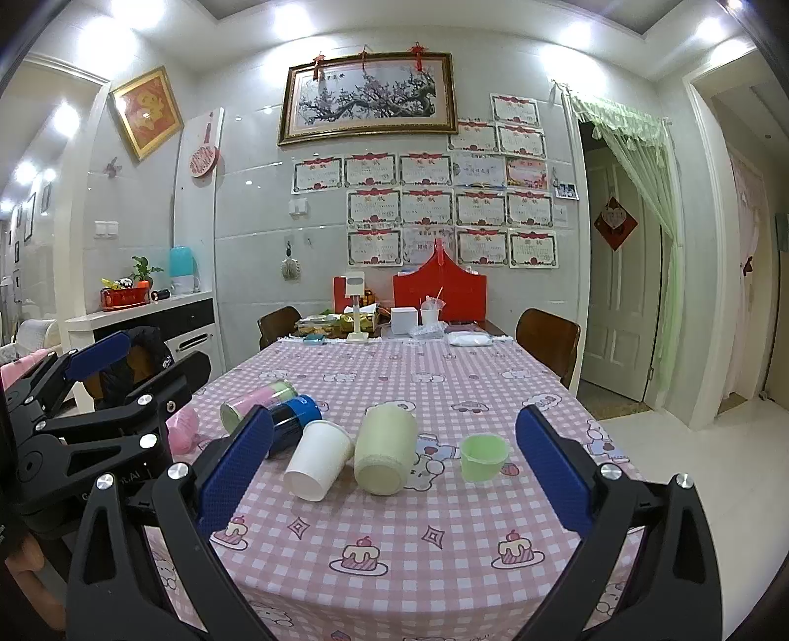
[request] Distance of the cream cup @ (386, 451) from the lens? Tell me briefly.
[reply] Estimated at 31.4 centimeters.
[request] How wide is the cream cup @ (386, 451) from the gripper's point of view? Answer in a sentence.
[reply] That'd be about 7.1 centimeters.
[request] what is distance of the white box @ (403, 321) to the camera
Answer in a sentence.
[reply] I'd estimate 113.0 centimeters.
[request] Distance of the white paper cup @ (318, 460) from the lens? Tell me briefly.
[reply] About 31.7 centimeters from the camera.
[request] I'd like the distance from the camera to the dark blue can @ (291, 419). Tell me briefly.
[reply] Looks like 40.5 centimeters.
